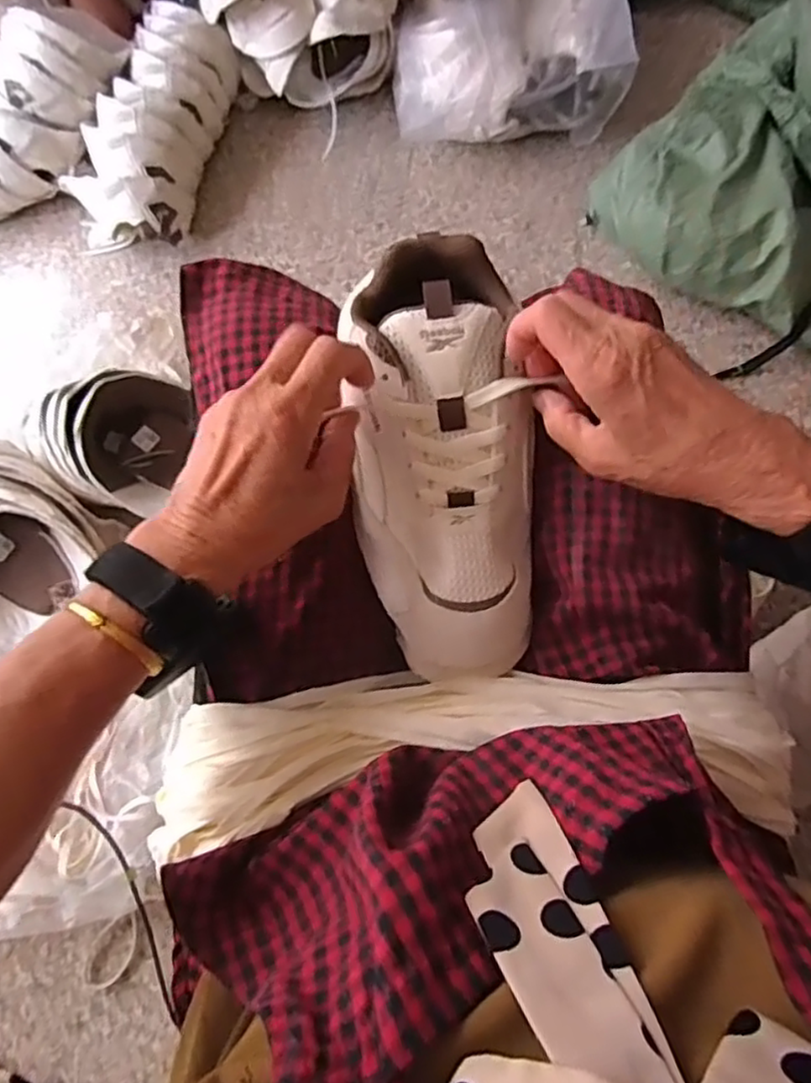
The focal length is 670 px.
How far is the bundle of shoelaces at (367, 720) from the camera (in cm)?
37.2
